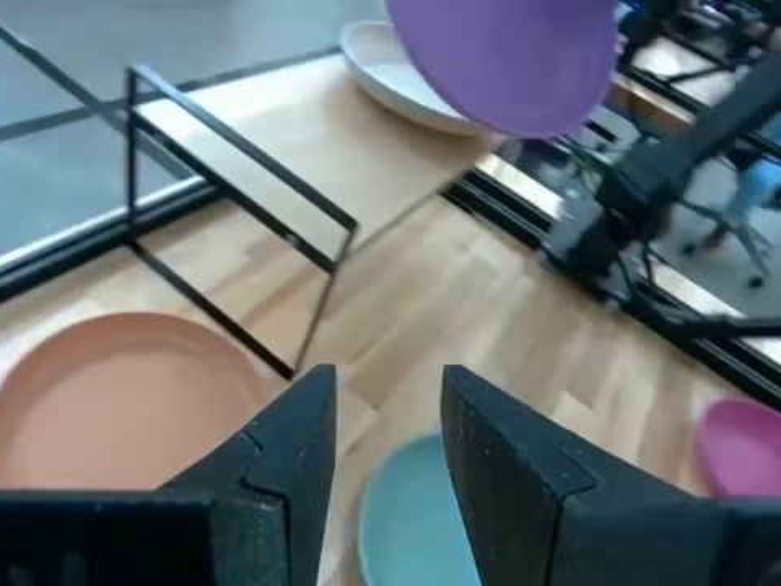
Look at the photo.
1. How far are the tips of the gripper jaws from the purple plate at pixel 513,57 in millimeters? Format: JSON
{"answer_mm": 326}
2. How far are the tips of the gripper jaws from the teal plate at pixel 415,552 in millimeters? Format: JSON
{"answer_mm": 317}
